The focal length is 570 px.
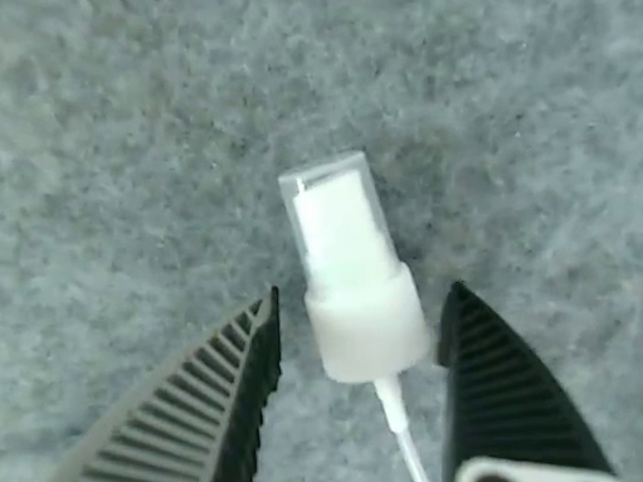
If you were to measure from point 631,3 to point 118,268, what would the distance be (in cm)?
11.5

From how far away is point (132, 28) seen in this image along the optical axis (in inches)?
4.28

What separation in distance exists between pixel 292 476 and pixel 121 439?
0.06 metres

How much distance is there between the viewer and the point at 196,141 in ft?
0.38

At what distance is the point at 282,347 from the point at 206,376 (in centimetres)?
2.9

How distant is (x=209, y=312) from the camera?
0.412 feet

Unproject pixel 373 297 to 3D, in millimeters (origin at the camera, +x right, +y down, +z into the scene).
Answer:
(10, 11, 111)

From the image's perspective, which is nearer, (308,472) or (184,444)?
(184,444)

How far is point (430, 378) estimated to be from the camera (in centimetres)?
13.2

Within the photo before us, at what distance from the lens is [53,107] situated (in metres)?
0.11

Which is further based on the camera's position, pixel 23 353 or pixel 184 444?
pixel 23 353

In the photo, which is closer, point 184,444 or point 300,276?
point 184,444

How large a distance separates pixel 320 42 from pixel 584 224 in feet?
0.22

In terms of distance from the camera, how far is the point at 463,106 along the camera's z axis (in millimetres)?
112

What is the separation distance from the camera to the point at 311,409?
0.13m

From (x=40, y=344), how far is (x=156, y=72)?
0.216ft

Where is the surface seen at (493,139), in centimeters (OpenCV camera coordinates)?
(3.5, -2.1, 11.4)

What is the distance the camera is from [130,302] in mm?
126

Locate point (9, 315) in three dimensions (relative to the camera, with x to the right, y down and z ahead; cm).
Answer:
(-6.8, 1.6, 12.6)

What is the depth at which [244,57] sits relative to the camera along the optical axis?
4.33 inches

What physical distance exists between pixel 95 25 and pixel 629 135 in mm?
107
